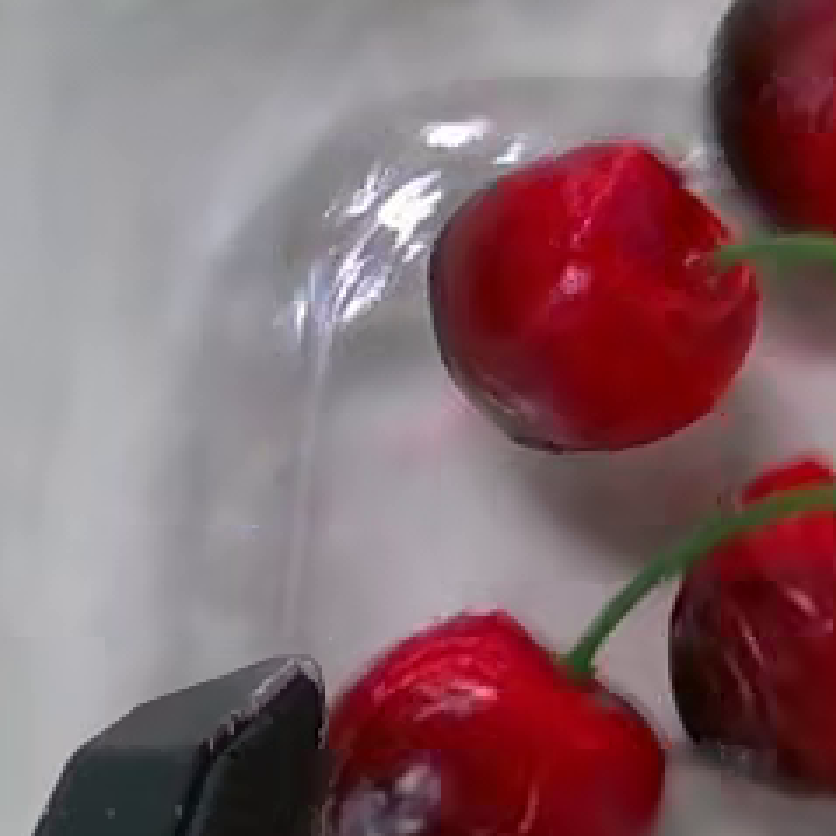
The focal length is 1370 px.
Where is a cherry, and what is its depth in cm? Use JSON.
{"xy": [589, 327], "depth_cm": 12.2}
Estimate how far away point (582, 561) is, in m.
0.15
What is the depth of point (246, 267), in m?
0.16
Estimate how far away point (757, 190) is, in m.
0.14
